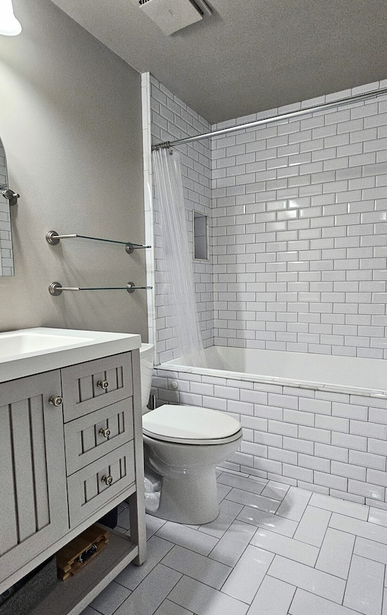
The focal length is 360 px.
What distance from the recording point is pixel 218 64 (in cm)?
226

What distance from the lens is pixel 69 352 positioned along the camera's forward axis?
112 centimetres

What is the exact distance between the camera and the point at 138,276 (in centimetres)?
237

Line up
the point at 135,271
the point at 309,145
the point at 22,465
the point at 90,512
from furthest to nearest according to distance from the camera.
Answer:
the point at 309,145
the point at 135,271
the point at 90,512
the point at 22,465

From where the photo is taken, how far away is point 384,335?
102 inches

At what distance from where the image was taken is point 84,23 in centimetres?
190

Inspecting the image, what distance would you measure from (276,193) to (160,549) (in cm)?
258

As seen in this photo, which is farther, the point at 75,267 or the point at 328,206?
the point at 328,206

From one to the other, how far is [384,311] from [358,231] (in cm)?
63

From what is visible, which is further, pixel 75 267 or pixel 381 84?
pixel 381 84

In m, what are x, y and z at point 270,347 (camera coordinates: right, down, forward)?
(0.67, 0.35, 3.07)

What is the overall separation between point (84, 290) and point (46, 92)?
3.14 ft

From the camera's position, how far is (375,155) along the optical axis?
2.56 m

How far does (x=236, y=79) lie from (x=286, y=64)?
1.15ft

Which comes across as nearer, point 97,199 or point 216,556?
point 216,556

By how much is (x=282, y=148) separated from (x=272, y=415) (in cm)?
213

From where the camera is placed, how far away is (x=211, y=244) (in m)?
3.31

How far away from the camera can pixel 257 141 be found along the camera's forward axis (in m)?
3.01

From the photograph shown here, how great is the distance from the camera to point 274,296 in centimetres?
303

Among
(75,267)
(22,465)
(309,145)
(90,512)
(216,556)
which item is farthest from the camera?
(309,145)

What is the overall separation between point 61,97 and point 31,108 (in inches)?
8.6

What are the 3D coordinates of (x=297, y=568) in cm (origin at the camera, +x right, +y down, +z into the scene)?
(42, 105, 142)

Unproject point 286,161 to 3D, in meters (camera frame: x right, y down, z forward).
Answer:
(0.76, -1.19, 2.90)
